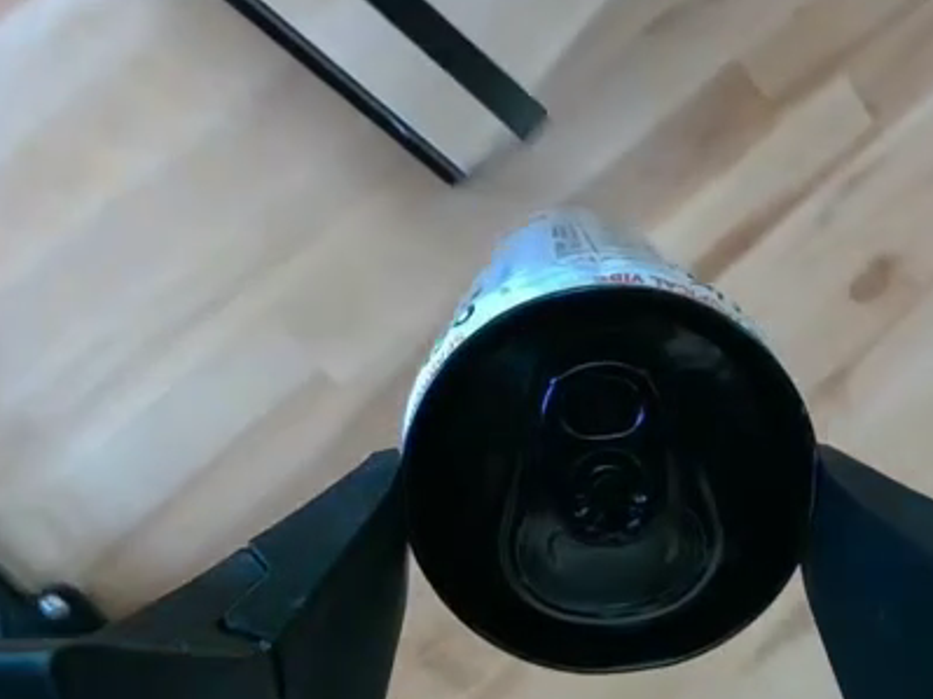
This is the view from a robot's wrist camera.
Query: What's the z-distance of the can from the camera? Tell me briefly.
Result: About 100 millimetres from the camera.
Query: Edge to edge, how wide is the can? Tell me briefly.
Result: I'd say 56 millimetres.
